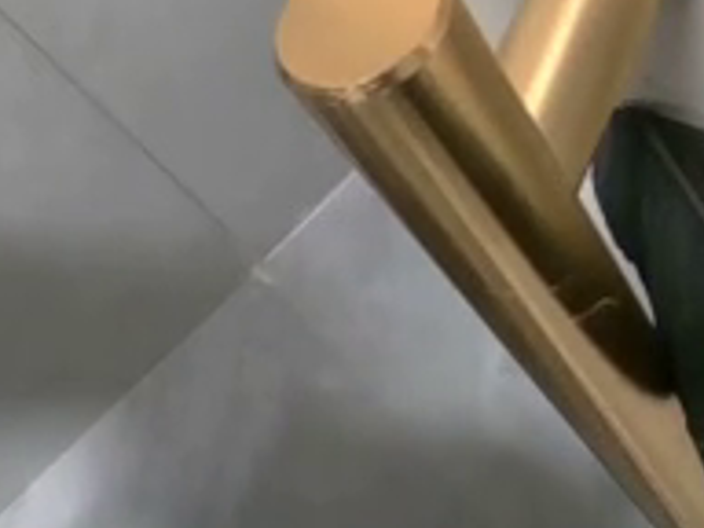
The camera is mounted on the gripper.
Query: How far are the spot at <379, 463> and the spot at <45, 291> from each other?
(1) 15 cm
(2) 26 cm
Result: 2
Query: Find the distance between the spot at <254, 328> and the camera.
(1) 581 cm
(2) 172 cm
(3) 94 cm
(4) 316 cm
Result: 3
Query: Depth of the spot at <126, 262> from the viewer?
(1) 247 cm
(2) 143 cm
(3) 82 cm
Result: 3
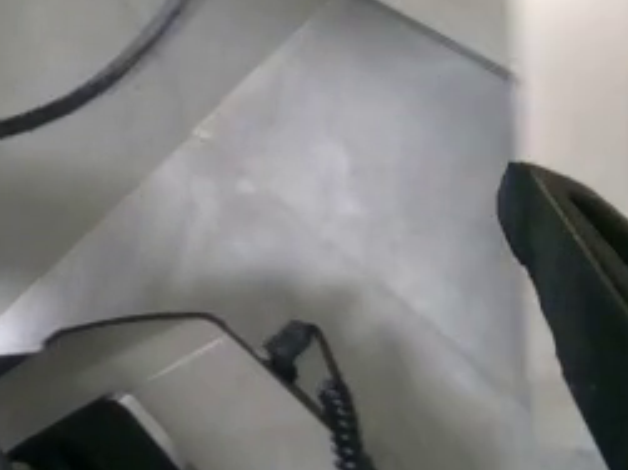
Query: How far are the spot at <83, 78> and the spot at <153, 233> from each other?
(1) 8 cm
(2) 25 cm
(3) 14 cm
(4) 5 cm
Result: 2
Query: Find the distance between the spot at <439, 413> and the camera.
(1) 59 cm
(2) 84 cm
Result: 2
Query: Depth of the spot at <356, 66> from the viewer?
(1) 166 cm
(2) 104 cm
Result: 2
